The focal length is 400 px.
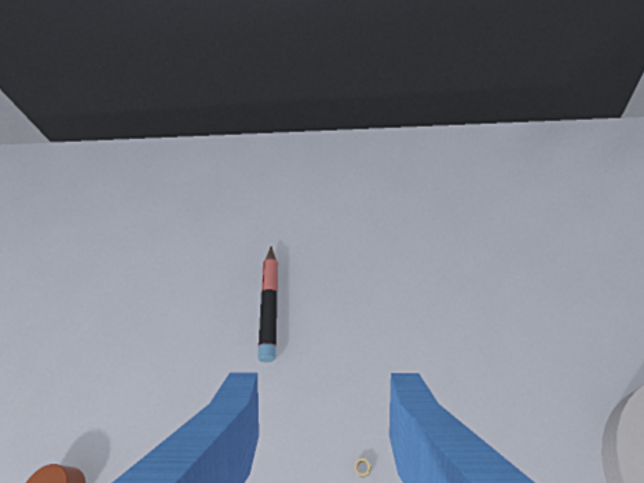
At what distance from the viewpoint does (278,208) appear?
40.7 centimetres

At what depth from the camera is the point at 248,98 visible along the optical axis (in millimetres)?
663

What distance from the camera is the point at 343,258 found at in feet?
1.184

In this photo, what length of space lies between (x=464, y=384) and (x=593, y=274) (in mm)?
135

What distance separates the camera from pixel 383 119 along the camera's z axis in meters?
0.660

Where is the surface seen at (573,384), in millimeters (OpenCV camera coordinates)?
(167, 94, 274)

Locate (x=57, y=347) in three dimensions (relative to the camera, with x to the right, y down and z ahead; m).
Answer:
(-0.232, 0.092, 0.364)

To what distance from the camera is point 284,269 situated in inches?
14.40

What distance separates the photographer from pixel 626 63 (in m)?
0.525

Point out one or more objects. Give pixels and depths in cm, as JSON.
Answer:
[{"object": "marker", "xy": [269, 310], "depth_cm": 33.0}, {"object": "nut", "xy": [357, 464], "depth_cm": 26.8}]

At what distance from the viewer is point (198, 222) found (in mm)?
416

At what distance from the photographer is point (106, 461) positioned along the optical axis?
30.3 cm
